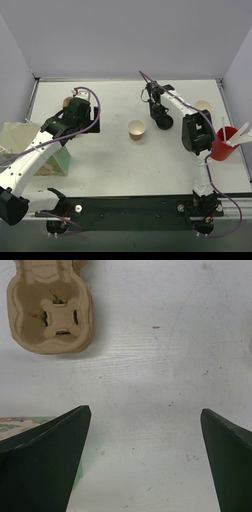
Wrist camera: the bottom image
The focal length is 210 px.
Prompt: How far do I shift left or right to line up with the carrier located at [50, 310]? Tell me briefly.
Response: It's 14.8 cm to the left.

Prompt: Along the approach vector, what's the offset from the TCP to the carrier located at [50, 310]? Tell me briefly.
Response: 19.8 cm or so.

